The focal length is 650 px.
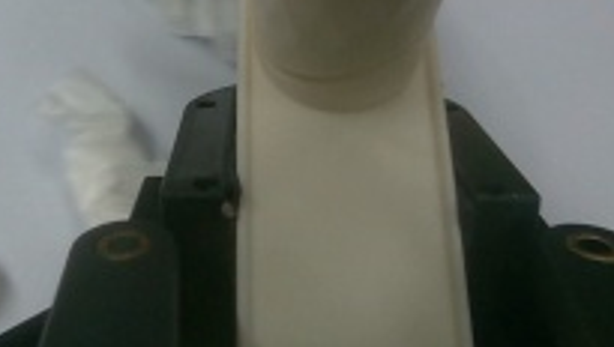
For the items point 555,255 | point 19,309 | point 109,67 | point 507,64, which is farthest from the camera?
point 507,64

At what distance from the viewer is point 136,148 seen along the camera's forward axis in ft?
0.532

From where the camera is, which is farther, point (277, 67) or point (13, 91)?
point (13, 91)

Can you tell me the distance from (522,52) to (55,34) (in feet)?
0.443

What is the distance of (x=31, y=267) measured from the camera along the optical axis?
0.484ft

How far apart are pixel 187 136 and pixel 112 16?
9.7 cm

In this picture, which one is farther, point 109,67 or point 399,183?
point 109,67

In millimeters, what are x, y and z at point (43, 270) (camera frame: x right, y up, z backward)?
(-61, -22, -148)

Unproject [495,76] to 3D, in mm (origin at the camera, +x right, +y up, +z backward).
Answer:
(54, 29, -192)

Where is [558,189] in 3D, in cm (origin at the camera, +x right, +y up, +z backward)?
(6.8, -0.4, -18.4)

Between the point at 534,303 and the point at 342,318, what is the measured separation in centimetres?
2.1

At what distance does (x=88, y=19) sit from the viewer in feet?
0.561

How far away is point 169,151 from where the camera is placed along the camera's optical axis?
164 mm

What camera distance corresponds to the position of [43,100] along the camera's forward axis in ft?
0.528

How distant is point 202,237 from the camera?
0.260ft

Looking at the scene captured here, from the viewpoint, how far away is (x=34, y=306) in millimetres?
145

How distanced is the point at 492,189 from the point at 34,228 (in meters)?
0.111

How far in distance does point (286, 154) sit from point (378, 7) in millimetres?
25

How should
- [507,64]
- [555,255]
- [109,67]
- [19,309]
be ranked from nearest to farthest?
1. [555,255]
2. [19,309]
3. [109,67]
4. [507,64]

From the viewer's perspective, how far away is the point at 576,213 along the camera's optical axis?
7.19 inches

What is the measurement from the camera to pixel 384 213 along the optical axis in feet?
0.267

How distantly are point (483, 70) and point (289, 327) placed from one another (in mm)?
137

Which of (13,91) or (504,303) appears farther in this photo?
(13,91)
